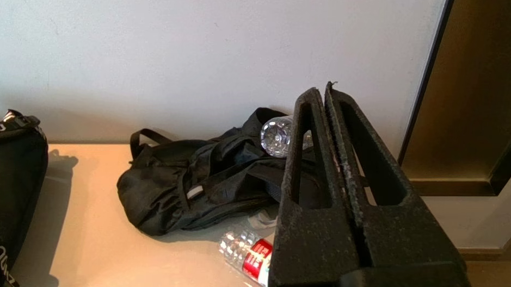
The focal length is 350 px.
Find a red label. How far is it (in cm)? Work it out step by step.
Location: (261, 249)
Edges: (248, 275), (265, 240)
Span in the image = √((265 - 248)² + (275 - 240)²) = 39 px
Physical span ≈ 6.7 cm
Depth = focal length × physical span / span in the image = 350 × 6.7 / 39 = 60.1 cm
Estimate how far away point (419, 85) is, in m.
0.77
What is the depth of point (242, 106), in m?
0.82
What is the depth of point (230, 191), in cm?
65.6
